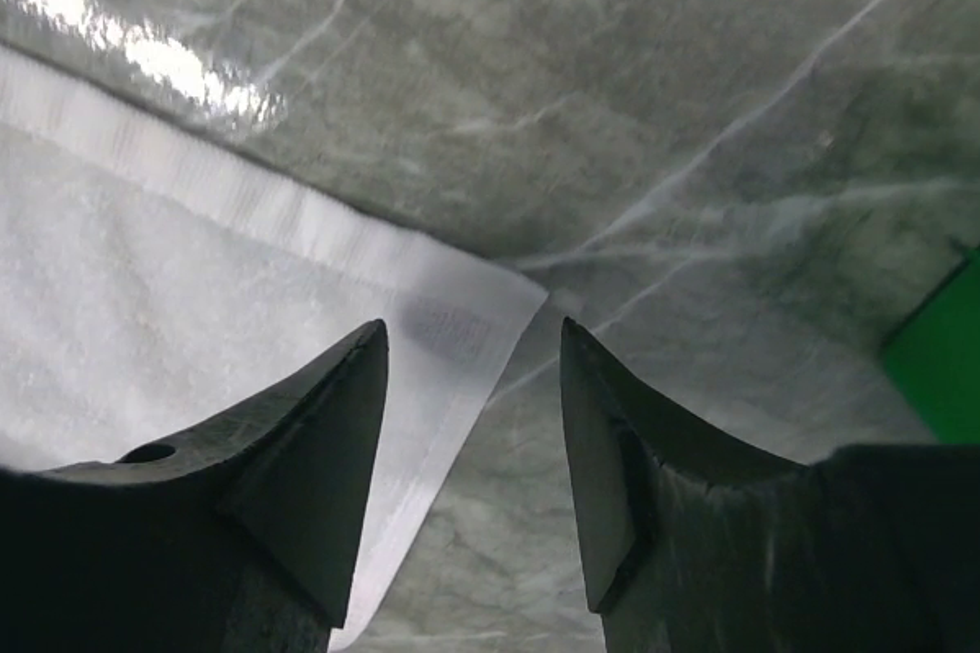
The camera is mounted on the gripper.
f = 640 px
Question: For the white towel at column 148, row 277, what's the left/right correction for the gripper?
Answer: 3.1 in to the left

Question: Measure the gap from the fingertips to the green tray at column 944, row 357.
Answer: 4.4 in

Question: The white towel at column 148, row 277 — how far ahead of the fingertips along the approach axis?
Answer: 0.6 in

